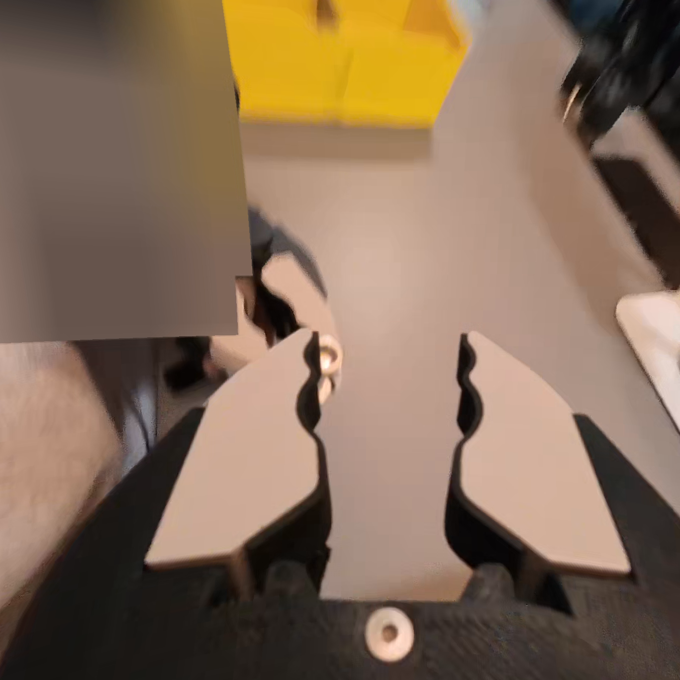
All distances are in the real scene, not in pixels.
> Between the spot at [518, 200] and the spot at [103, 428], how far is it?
They're about 51.9 cm apart.
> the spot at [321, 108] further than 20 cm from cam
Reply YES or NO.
YES
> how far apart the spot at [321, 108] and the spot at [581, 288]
Straight line: 38.9 cm.
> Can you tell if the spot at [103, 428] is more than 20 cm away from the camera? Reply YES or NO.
YES
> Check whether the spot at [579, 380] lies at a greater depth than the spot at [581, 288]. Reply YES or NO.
NO
